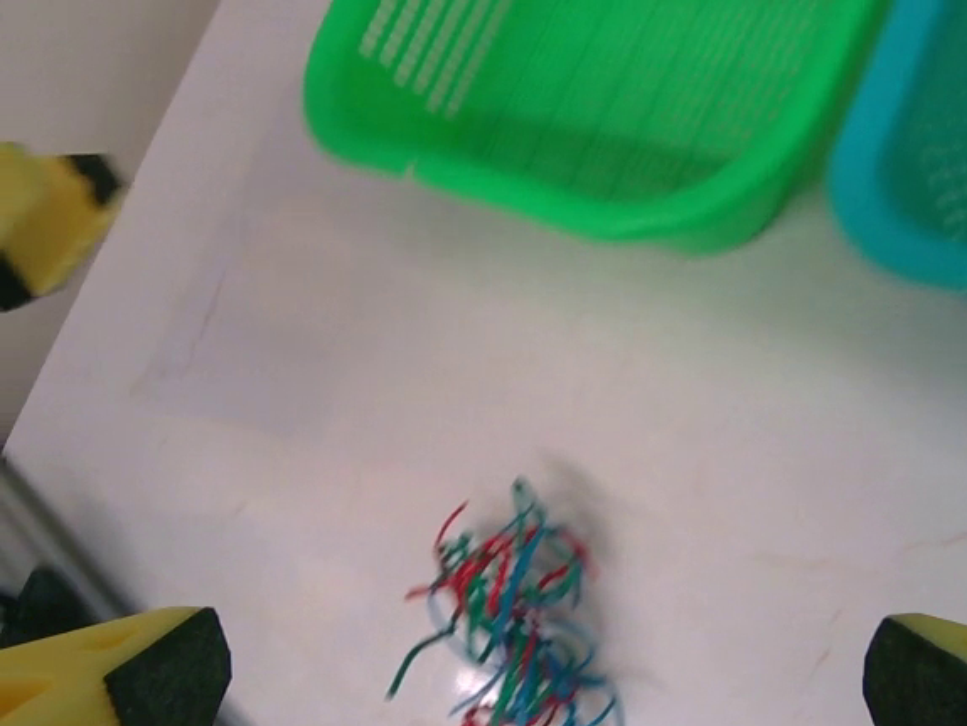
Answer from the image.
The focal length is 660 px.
Operator: After a vertical flip (top swapped with bottom), which half of the image would the part of the green basket near column 667, row 122 be in, left or right?
Robot: right
Operator: Is a right pan the correct fix for the teal basket near column 952, row 184 being off-centre?
Robot: yes
